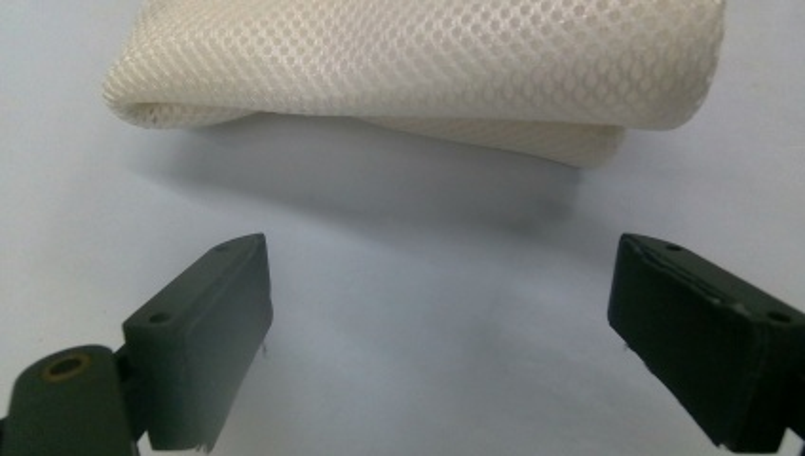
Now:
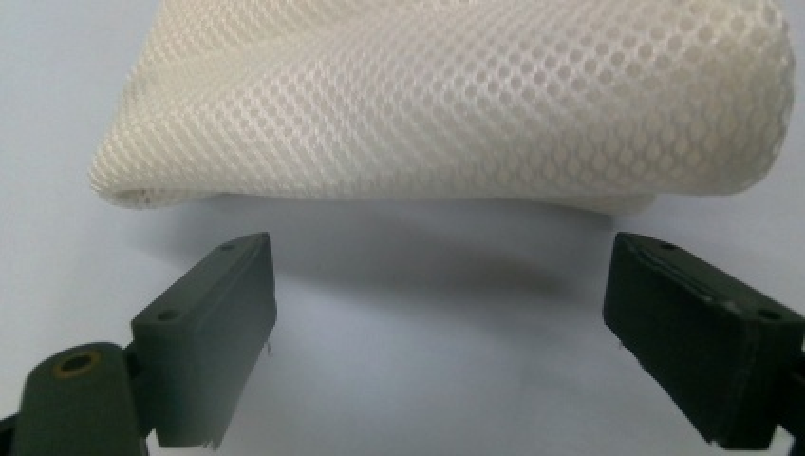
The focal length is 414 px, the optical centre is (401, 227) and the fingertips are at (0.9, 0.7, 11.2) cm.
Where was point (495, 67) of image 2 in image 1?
out of view
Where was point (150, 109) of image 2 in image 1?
[170, 25]
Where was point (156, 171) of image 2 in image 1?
[172, 81]
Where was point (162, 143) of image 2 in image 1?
[182, 52]
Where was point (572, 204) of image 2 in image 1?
[545, 155]
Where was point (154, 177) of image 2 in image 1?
[169, 87]
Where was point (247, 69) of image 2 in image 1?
out of view
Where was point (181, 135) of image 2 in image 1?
[200, 48]
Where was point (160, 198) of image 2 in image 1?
[167, 118]
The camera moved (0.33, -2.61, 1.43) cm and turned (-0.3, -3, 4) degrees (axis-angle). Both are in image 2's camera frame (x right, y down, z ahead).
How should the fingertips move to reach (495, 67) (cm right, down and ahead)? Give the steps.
Same point in image 1: out of view, so can't triangulate
Depth by eye ≈ 9.4 cm
Right of the camera = (x - centre x) · depth / focal length = (495 - 401) · 9.4 / 414 = 2.1 cm
Down from the camera = (y - centre y) · depth / focal length = (67 - 227) · 9.4 / 414 = -3.6 cm
From the fingertips = (right, down, depth) - fingertips = (2.1, -3.6, 9.4) - (0.9, 0.7, 11.2) = (1.2, -4.3, -1.8) cm
If I closed now, would that point be between the fingertips? no
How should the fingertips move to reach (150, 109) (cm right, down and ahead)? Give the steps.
Same point in image 1: (170, 25)
Lens distortion: small
Corrected for the turn = (170, 25) rotated by (0.3, 3, -4) degrees = (184, 43)
Parallax in y = 43 - 109 = -66 px
Pixels from centre = 43 - 227 = -184 px
Depth = (focal length · move down - pixels from centre · move ahead) / parallax = (414 · (-2.61) - (-184) · 1.43) / (-66) = (-1080.54 - (-263.12)) / (-66) = -817.42 / (-66) = 12.4 cm
Right of the camera = (x - centre x) · depth / focal length = (150 - 401) · 12.4 / 414 = -7.5 cm
Down from the camera = (y - centre y) · depth / focal length = (109 - 227) · 12.4 / 414 = -3.5 cm
From the fingertips = (right, down, depth) - fingertips = (-7.5, -3.5, 12.4) - (0.9, 0.7, 11.2) = (-8.4, -4.2, 1.2) cm
If I closed now, would that point be between the fingertips? no
